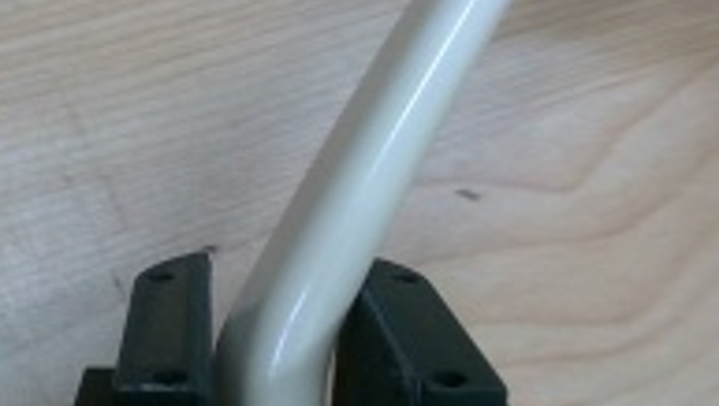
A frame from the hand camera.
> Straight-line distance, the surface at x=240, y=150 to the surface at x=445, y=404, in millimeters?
75 millimeters
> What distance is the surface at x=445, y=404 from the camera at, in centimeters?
7.6 centimeters
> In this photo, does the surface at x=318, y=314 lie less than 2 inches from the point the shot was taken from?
no
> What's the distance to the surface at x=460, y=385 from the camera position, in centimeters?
7.9 centimeters
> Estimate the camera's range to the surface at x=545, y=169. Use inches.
6.1 inches
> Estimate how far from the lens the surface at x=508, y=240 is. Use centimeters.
14.7 centimeters
